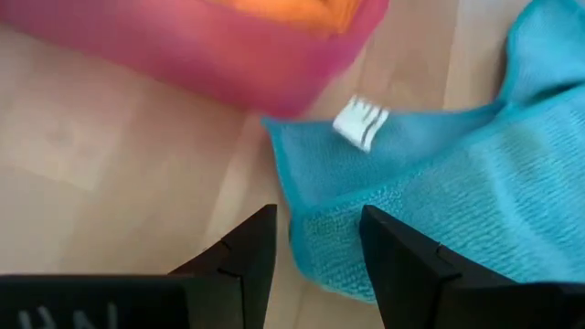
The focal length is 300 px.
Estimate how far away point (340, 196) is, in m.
0.120
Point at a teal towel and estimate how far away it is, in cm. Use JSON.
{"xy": [473, 173], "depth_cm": 11.9}
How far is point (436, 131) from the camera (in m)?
0.147
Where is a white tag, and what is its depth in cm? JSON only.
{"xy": [362, 117], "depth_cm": 13.8}
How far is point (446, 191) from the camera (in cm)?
11.7
